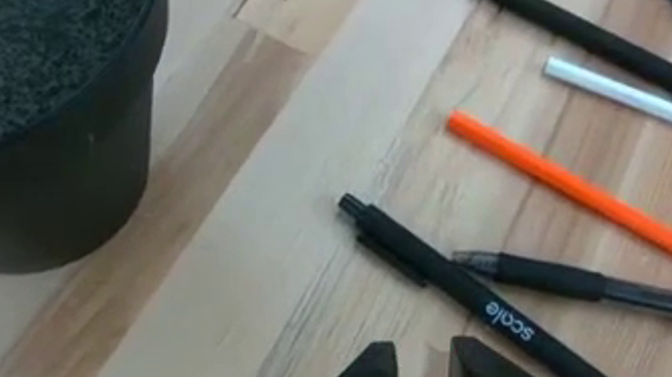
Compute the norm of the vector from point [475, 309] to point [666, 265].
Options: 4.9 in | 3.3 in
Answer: 3.3 in
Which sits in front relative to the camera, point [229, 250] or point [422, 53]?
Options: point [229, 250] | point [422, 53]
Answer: point [229, 250]
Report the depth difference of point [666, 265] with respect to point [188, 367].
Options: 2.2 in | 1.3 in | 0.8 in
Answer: 1.3 in
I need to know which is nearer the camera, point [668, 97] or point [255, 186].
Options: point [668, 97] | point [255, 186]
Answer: point [255, 186]
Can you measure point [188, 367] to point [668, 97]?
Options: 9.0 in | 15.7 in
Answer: 9.0 in
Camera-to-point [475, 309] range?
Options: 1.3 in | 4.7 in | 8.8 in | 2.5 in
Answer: 8.8 in
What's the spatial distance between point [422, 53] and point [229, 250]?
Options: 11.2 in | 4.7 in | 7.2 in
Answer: 4.7 in
